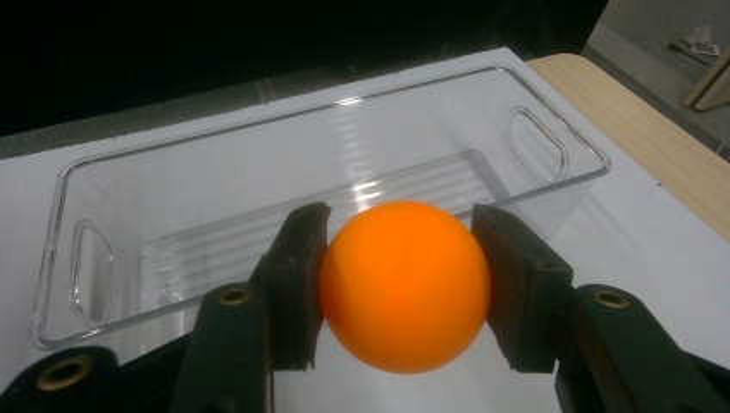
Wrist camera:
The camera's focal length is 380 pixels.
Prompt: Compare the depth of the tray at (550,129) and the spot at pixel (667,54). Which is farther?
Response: Looks like the spot at pixel (667,54).

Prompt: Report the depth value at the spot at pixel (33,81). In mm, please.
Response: It's about 1014mm away.

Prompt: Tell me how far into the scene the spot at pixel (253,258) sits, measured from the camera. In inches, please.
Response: Close to 9.1in.

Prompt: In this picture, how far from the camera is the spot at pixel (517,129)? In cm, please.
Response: Roughly 24.3cm from the viewpoint.

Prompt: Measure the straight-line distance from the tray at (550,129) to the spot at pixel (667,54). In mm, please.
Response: Somewhere around 1860mm.

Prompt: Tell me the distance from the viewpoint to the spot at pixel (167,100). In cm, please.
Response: That's 122.0cm.

